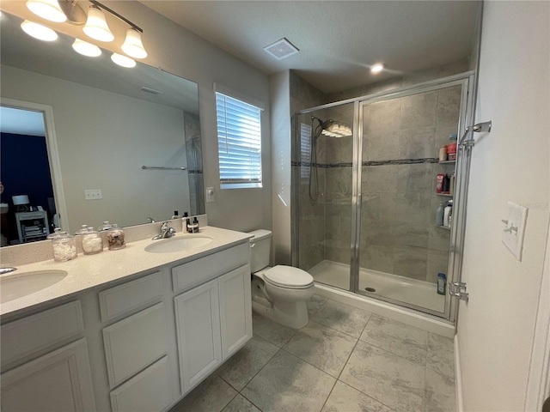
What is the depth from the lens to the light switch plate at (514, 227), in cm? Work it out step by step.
Edges: (521, 205), (514, 257)
Real size across the line of sight ≈ 12.8 cm
Size in the image = √((521 - 514)² + (257 - 205)²) = 52 px
Focal length ≈ 220 px
Distance = focal length × real size / size in the image = 220 × 12.8 / 52 = 54.2 cm
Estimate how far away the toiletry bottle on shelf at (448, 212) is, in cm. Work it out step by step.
Edges: (449, 199), (446, 226)
Real size across the line of sight ≈ 26.4 cm
Size in the image = √((449 - 446)² + (226 - 199)²) = 27 px
Distance = focal length × real size / size in the image = 220 × 26.4 / 27 = 215.1 cm
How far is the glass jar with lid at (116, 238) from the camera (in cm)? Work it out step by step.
Edges: (115, 224), (115, 249)
Real size across the line of sight ≈ 15.2 cm
Size in the image = 249 - 224 = 25 px
Distance = focal length × real size / size in the image = 220 × 15.2 / 25 = 133.8 cm
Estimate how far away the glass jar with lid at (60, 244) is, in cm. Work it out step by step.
Edges: (58, 228), (67, 260)
Real size across the line of sight ≈ 17.2 cm
Size in the image = √((67 - 58)² + (260 - 228)²) = 33 px
Distance = focal length × real size / size in the image = 220 × 17.2 / 33 = 114.7 cm
